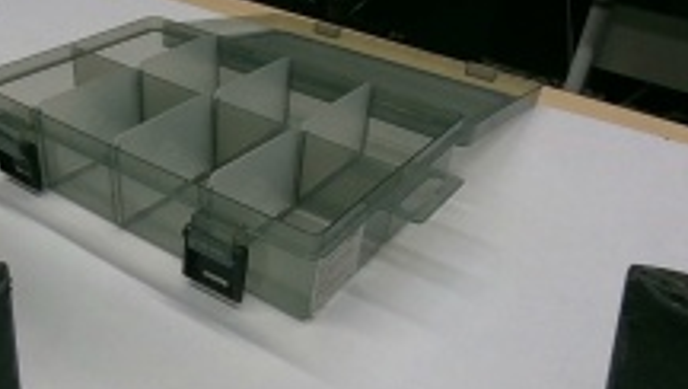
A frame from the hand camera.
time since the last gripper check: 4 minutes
Query: Which one's nearer, the spot at (625, 113) or the spot at (176, 291)? Reply in plain English.
Result: Comparing the spot at (625, 113) with the spot at (176, 291), the nearer to the camera is the spot at (176, 291).
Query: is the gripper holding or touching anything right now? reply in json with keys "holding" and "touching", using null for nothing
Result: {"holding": null, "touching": null}
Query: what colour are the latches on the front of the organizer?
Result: black
Query: Give the depth of the spot at (211, 154) relative to the camera. Roughly is fine. Reply in plain English.
Result: In this image, the depth of the spot at (211, 154) is roughly 0.33 m.
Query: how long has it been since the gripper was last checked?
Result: 4 minutes
Query: What is the depth value of the box at (246, 157)? Roughly is fine. Reply in plain English.
Result: The box at (246, 157) sits 0.27 m from the camera.
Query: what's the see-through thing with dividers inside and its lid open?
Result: a plastic compartment box
Query: hey which is further back, the spot at (450, 320) or the spot at (310, 36)
Reply in plain English.
Result: From the camera's viewpoint, the farther of the spot at (450, 320) and the spot at (310, 36) is the spot at (310, 36).
